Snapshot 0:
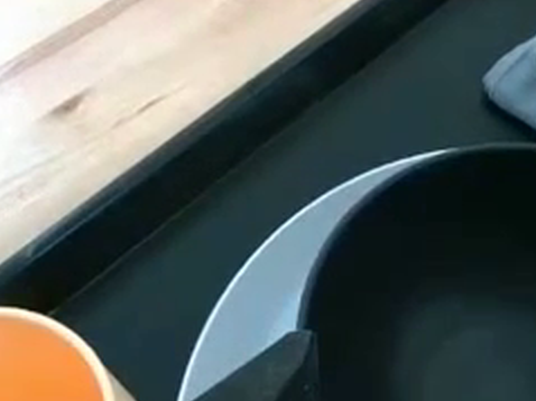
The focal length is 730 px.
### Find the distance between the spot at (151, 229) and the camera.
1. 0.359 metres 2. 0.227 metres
1

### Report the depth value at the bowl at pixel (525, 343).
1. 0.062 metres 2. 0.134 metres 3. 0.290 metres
3

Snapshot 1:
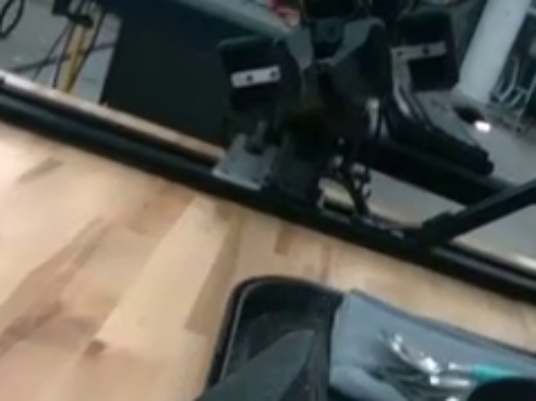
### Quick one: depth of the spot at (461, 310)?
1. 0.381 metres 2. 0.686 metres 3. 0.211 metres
2

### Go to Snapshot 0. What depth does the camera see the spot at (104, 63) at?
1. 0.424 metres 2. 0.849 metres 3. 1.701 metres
1

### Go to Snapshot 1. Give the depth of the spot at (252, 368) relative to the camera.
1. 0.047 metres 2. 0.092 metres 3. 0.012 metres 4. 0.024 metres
2

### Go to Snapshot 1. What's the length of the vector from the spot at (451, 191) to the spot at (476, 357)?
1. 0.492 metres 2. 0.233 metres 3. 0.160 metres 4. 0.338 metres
1

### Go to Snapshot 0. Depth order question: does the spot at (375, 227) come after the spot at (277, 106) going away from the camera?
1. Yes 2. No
2

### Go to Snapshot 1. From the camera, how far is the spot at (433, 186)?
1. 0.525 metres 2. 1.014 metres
2

